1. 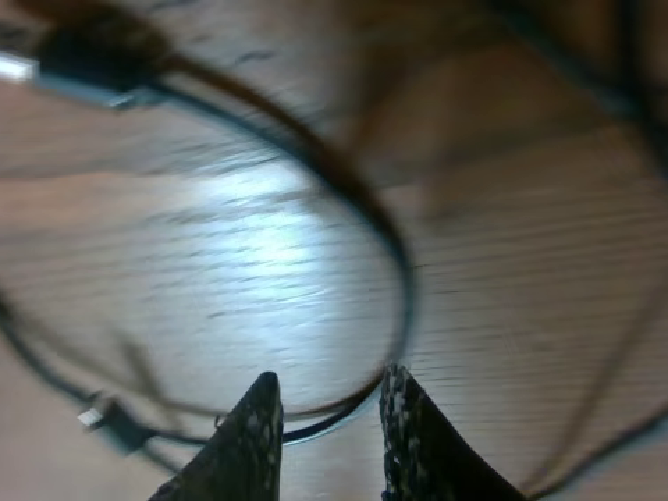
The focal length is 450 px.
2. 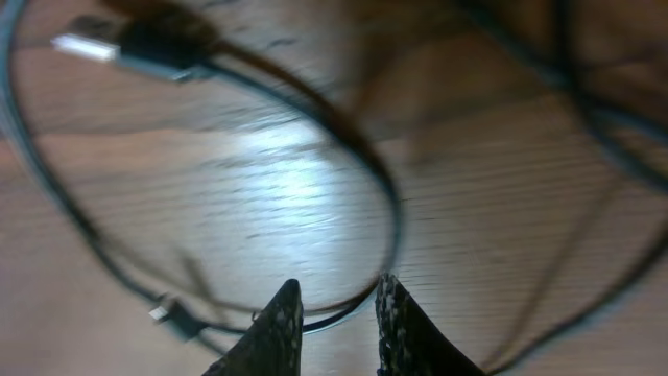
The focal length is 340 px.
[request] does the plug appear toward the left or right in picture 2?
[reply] left
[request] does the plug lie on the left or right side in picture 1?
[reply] left
